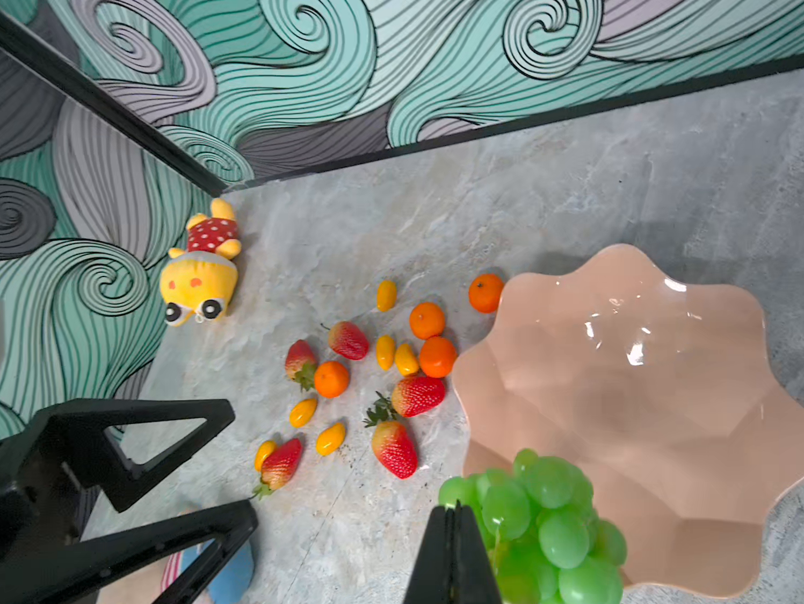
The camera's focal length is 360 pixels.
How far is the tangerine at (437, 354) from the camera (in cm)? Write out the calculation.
Actual size ≈ 4.2 cm
Edge pixels: (430, 376), (444, 338)
Size in the image = √((444 - 430)² + (376 - 338)²) = 40 px
Depth = focal length × actual size / size in the image = 360 × 4.2 / 40 = 37.8 cm
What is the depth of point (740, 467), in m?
0.254
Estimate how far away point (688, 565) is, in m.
0.235
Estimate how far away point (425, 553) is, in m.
0.076
